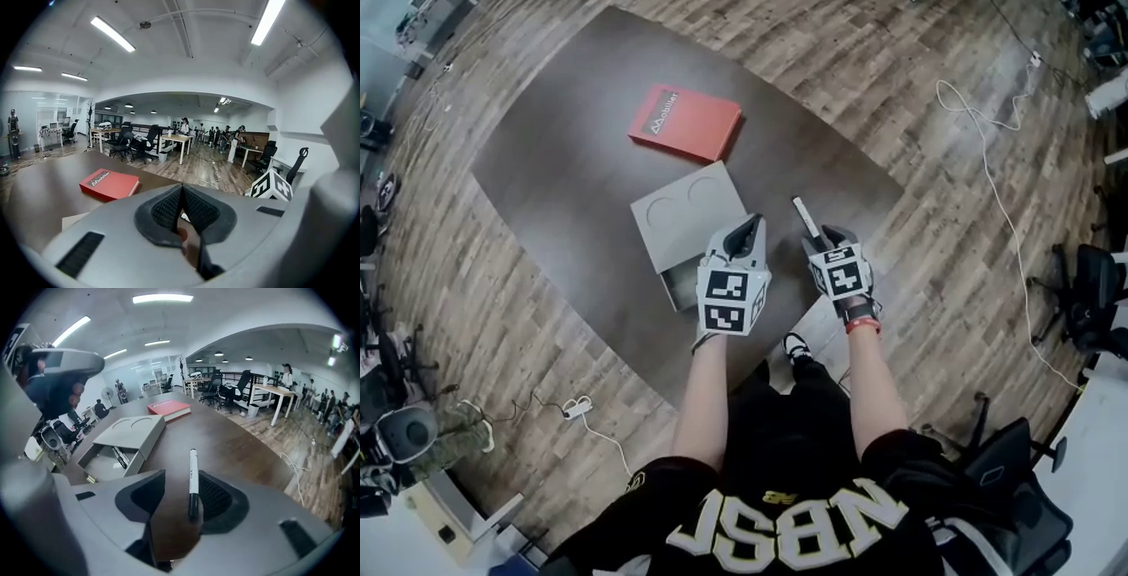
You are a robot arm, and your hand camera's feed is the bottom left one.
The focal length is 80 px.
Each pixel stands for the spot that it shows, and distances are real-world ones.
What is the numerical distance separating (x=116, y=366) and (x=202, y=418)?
20.068 feet

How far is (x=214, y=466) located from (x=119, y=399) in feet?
20.19

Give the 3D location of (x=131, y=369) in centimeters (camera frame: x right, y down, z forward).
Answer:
(-289.4, -352.8, 381.9)

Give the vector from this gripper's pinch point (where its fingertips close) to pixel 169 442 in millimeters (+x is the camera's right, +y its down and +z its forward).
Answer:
(-31, -18, 156)

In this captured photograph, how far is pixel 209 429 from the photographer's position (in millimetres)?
290

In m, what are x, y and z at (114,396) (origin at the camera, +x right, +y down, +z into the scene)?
(-4.162, -2.134, 4.233)

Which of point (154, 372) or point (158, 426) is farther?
point (154, 372)

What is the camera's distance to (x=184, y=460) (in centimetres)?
20.1

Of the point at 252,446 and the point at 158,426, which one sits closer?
the point at 252,446

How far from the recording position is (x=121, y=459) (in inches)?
7.88

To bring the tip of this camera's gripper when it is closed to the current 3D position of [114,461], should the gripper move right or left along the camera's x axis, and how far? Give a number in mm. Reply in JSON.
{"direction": "left", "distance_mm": 192}

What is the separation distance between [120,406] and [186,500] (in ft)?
3.46

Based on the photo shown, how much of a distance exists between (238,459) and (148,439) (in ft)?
0.79

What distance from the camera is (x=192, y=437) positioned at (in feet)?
0.88

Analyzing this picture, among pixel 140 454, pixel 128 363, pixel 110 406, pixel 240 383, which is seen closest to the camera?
pixel 140 454

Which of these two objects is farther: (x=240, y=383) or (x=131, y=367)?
(x=131, y=367)

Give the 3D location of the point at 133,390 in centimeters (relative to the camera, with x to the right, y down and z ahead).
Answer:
(-292.7, -247.1, 446.9)

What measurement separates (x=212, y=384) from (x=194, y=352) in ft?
9.06

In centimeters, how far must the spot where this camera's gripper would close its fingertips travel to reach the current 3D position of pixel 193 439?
16.2

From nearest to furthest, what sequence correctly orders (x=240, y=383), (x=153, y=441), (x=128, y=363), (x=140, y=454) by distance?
(x=140, y=454)
(x=153, y=441)
(x=240, y=383)
(x=128, y=363)

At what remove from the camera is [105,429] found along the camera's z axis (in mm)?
398

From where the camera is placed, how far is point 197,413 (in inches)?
16.02

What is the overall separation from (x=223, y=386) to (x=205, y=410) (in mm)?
1969

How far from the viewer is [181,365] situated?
10.198 ft

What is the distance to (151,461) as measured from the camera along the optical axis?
0.21 meters

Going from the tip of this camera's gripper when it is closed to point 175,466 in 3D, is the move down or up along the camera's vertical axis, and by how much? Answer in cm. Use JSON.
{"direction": "down", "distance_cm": 2.9}

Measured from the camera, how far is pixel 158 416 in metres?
0.32
